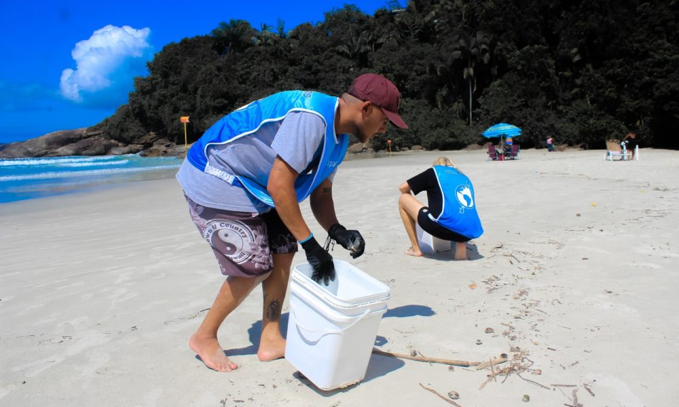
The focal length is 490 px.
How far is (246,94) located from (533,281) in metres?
54.4

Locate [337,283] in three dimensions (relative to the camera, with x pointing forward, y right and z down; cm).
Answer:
(266, -1, 44)

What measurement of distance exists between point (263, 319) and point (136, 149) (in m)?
69.7

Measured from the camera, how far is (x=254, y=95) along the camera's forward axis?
53.5 meters

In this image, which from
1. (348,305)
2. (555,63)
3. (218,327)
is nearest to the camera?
(348,305)

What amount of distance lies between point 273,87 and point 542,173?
45206mm

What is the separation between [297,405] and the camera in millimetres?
2305

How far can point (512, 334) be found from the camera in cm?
296

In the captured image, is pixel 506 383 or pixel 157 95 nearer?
pixel 506 383

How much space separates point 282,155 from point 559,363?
1.80m

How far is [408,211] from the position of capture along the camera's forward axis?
16.5 ft

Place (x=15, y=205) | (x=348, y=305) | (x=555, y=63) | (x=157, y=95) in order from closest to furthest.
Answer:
(x=348, y=305)
(x=15, y=205)
(x=555, y=63)
(x=157, y=95)

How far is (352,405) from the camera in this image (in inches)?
89.8

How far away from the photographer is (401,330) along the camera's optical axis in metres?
3.15

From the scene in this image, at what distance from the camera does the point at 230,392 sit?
245 cm

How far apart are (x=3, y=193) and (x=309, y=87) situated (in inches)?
1547

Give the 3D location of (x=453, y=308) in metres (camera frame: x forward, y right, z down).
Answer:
(3.43, 0.80, 0.74)

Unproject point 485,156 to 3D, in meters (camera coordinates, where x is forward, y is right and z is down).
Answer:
(26.88, 8.06, -2.60)

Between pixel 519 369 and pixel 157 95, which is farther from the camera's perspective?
pixel 157 95

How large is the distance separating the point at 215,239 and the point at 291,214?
0.49 m

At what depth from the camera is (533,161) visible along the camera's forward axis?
18.2m

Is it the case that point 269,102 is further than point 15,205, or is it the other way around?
point 15,205

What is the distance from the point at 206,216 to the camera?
8.46ft
